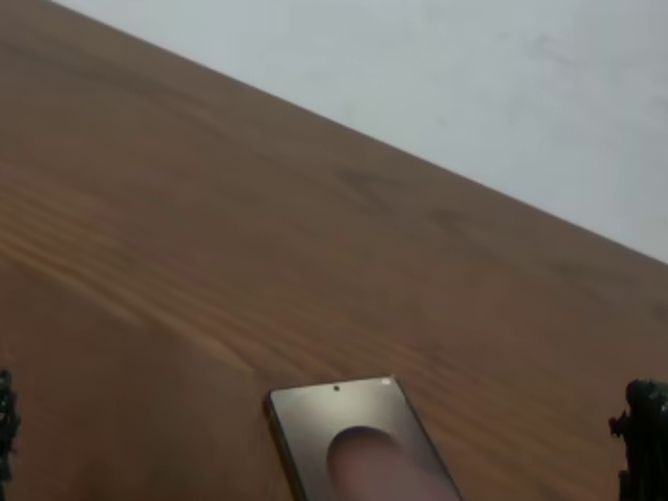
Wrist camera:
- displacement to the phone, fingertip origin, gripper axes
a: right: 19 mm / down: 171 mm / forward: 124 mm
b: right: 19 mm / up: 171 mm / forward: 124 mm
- a
